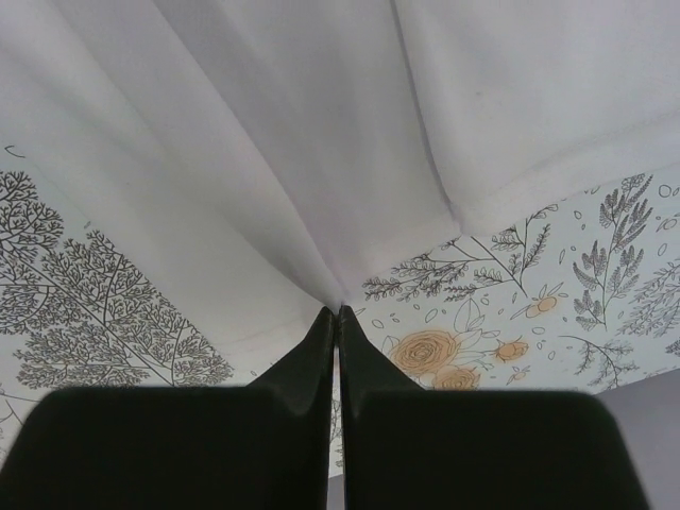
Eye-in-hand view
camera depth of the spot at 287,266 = 175 millimeters
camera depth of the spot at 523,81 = 139 millimeters
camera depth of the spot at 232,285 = 180 millimeters
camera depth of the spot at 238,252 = 169 millimeters
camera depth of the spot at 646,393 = 307 millimeters
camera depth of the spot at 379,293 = 198 millimeters
